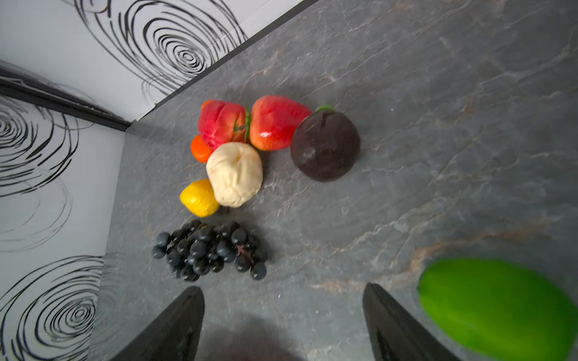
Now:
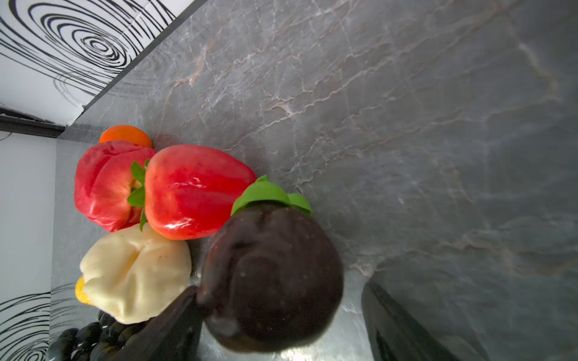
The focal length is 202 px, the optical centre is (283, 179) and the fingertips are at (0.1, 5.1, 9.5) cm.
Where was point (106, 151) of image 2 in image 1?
[221, 103]
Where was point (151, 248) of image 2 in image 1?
[249, 152]
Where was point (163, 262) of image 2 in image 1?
[254, 162]
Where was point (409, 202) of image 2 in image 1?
[396, 109]
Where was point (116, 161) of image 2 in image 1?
[229, 107]
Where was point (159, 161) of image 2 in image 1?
[264, 99]
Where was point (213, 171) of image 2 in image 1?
[291, 106]
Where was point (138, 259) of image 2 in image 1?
[242, 156]
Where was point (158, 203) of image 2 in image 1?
[262, 120]
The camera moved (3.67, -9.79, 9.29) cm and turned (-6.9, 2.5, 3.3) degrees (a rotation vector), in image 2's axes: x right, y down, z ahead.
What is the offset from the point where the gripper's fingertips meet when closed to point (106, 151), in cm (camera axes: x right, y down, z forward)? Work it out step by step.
In image 1: (221, 103)
Lens distortion: small
Corrected for the turn = (221, 103) rotated by (6.9, -2.5, -3.3) degrees = (202, 77)
Parallax in x = 202 - 106 = 96 px
Pixels from centre = 202 - 283 = -81 px
Depth = (focal length * move right - pixels from centre * move ahead) / parallax = (202 * 3.67 - (-81) * 9.29) / 96 = (741.34 - (-752.49)) / 96 = 1493.83 / 96 = 15.6 cm
Right of the camera ≈ -13.7 cm
Down from the camera ≈ -2.0 cm
From the fingertips = (right, down, depth) - fingertips = (-13.7, -2.0, 15.6) - (0.1, 5.1, 9.5) = (-13.8, -7.1, 6.1) cm
Between the fingers? no
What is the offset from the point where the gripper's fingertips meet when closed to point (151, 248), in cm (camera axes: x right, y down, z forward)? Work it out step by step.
In image 1: (249, 152)
Lens distortion: small
Corrected for the turn = (249, 152) rotated by (6.9, -2.5, -3.3) degrees = (237, 129)
Parallax in y = 129 - 248 = -119 px
Pixels from centre = 129 - 179 = -50 px
Depth = (focal length * move down - pixels from centre * move ahead) / parallax = (202 * (-9.79) - (-50) * 9.29) / (-119) = (-1977.58 - (-464.5)) / (-119) = -1513.08 / (-119) = 12.7 cm
Right of the camera ≈ -8.2 cm
Down from the camera ≈ 4.1 cm
From the fingertips = (right, down, depth) - fingertips = (-8.2, 4.1, 12.7) - (0.1, 5.1, 9.5) = (-8.3, -1.0, 3.2) cm
Between the fingers? no
